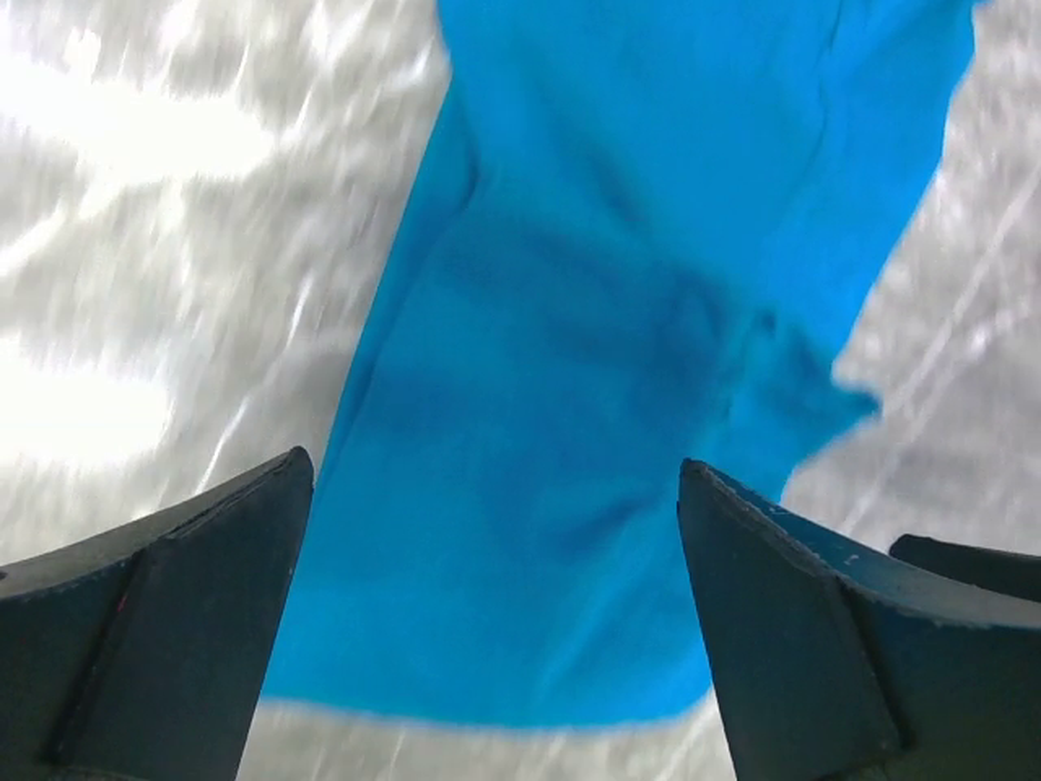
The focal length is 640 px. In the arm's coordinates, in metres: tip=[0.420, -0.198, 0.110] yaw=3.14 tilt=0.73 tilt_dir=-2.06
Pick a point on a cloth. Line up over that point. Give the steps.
Cloth: pixel (667, 194)
Where the gripper would land: (407, 385)
Error right in the image ≈ 0.101 m
Error up in the image ≈ 0.068 m
Image right, in the arm's axes = (cos(yaw), sin(yaw)) = (cos(3.14), sin(3.14)) = (-1.000, 0.002)
Image up, in the arm's axes = (-sin(yaw), cos(yaw)) = (-0.002, -1.000)
Move = error right × image right + error up × image up = 0.101 × (-1.000, 0.002) + 0.068 × (-0.002, -1.000) = (-0.101, -0.068) m
Target = tip + move = (0.420, -0.198) + (-0.101, -0.068) = (0.319, -0.266) m
Length of the move = √((-0.101)² + (-0.068)²) = 0.122 m
Lined up already (within 0.02 m)? 0.122 ≥ 0.02, so no
